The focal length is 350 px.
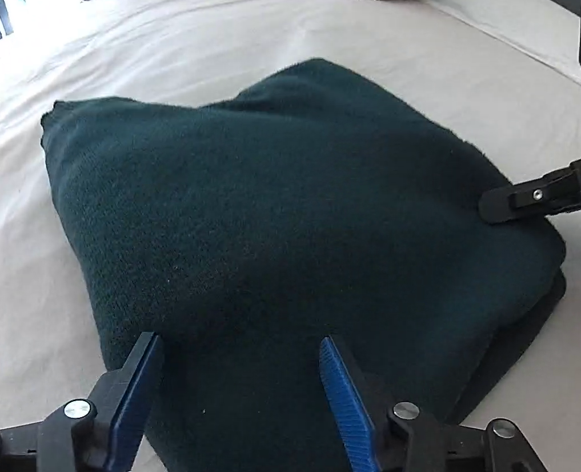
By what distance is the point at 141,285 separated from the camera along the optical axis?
103mm

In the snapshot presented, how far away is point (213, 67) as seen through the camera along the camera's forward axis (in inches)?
13.40

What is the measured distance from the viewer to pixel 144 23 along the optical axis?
51.1 cm

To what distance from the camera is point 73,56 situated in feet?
1.408

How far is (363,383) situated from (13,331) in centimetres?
17.7

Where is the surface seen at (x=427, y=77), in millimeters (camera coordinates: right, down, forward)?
(153, -172, 338)

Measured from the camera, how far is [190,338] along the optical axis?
103 millimetres

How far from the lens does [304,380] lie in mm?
103

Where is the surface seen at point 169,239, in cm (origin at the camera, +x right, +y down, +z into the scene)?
(-4.0, 0.1, 11.1)

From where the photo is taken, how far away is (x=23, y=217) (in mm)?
197

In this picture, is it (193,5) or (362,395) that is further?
(193,5)

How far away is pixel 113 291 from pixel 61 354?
74 mm

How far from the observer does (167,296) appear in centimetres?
10.2

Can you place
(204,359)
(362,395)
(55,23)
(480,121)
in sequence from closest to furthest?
(362,395)
(204,359)
(480,121)
(55,23)

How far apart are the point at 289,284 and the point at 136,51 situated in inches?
17.48

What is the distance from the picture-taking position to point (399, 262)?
123mm

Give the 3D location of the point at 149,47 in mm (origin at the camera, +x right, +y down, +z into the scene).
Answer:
(-184, -263, 408)

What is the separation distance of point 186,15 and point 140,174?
55.7cm

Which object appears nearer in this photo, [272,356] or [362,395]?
[362,395]

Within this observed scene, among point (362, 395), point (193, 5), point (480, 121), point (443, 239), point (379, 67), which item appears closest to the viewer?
point (362, 395)

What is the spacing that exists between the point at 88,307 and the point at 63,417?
115mm

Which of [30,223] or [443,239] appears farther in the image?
[30,223]

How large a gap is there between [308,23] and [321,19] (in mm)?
38
